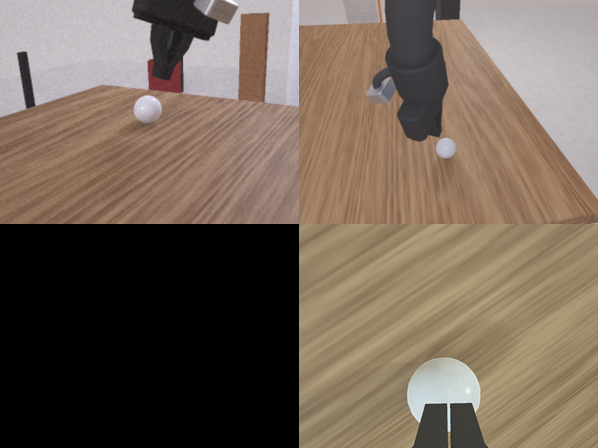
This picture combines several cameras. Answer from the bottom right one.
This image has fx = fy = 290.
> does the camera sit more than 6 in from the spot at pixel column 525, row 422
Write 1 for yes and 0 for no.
1
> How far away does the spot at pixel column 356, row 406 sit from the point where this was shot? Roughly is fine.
That's 16 cm.
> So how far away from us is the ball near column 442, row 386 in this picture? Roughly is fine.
The ball near column 442, row 386 sits about 14 cm away.
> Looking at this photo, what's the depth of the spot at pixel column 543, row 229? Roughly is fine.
16 cm.
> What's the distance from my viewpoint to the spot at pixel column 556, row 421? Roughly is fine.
Its depth is about 23 cm.
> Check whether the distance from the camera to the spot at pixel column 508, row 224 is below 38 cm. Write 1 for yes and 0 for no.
1
